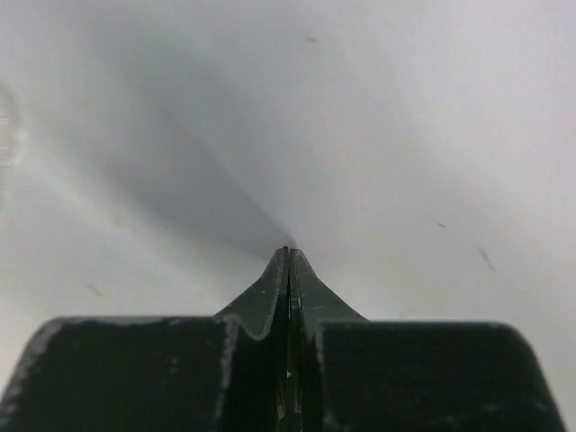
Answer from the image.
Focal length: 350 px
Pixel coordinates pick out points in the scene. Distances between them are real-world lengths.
Between point (275,289) and point (340,287), the distance is 6.2 centimetres.
Point (275,289) lies at roughly 10.0 centimetres from the camera.
Point (281,236) appears at a camera distance of 14.8 centimetres.
